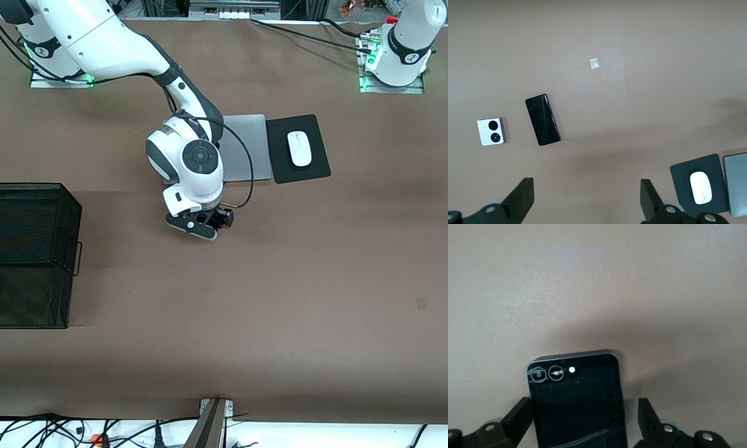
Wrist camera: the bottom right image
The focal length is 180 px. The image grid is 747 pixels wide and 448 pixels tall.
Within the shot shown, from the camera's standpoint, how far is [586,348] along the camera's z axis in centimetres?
15.1

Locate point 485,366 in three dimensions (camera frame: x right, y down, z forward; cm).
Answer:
(-9.5, 2.5, 15.1)

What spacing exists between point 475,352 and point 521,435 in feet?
0.256

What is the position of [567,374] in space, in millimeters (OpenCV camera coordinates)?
(-24, 29, 137)

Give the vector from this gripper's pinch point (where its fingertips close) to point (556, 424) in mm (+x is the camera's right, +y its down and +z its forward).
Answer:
(-22, 9, -24)

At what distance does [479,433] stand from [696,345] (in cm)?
16.6

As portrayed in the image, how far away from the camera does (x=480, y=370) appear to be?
15.1 cm

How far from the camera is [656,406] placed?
0.157 metres

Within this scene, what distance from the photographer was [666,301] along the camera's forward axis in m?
0.148

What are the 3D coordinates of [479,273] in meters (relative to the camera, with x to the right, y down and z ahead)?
(-0.095, -0.051, 0.143)

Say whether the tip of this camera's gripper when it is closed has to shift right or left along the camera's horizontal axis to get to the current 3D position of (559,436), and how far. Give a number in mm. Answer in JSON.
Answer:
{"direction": "left", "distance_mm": 19}

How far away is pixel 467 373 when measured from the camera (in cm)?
15.1

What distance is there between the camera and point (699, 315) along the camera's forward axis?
0.493 feet

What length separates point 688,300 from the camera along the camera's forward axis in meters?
0.149

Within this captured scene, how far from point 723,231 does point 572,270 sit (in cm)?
12.5

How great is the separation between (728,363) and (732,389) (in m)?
0.024

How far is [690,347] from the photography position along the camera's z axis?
6.01 inches

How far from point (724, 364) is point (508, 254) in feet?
0.662

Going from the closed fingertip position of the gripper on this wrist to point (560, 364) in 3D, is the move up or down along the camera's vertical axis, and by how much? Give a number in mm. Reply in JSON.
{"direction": "up", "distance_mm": 38}

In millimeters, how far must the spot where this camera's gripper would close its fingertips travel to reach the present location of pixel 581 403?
26

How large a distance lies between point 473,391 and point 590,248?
15.5 centimetres

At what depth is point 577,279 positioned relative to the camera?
0.476 feet
